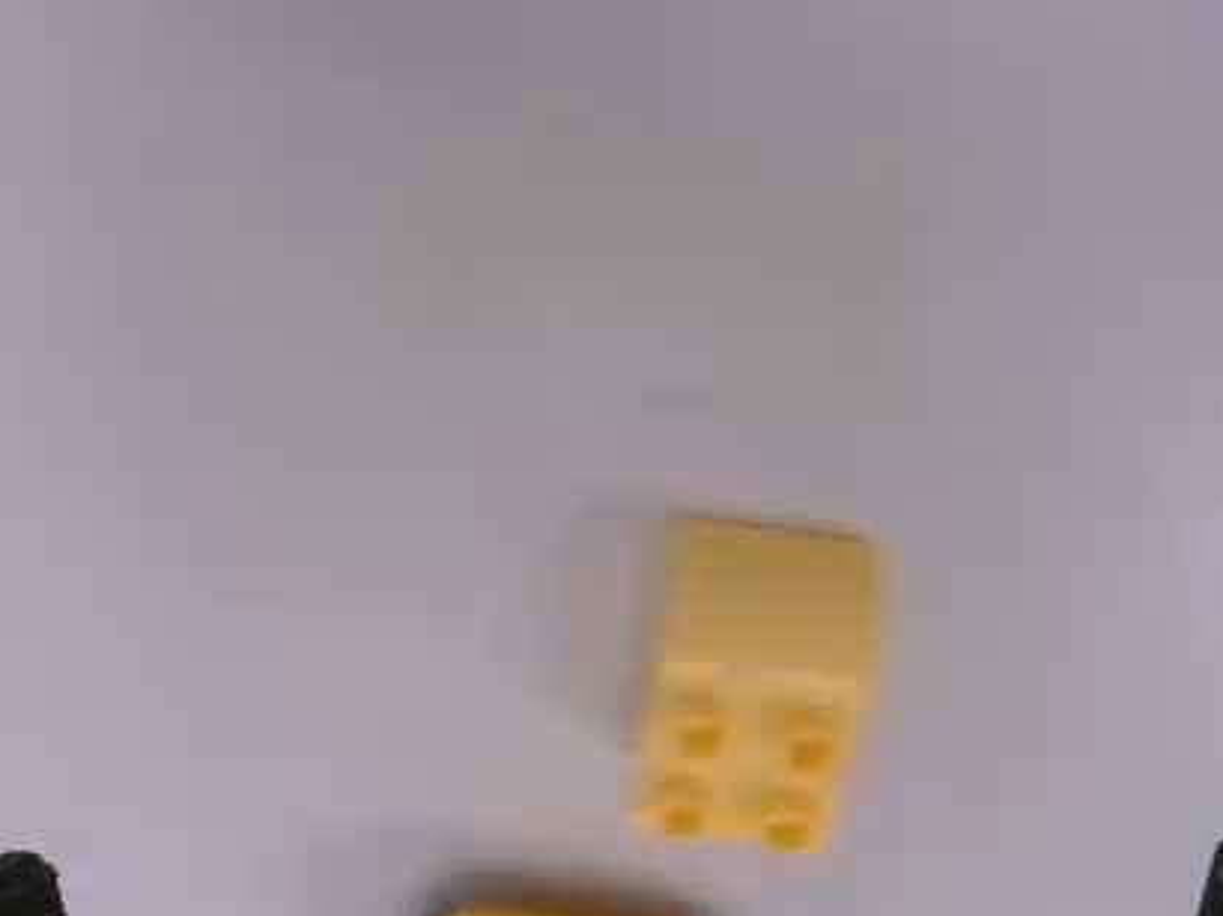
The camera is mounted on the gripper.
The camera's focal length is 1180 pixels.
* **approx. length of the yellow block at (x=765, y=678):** 4.9 centimetres
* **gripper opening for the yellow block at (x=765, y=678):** 3.2 centimetres
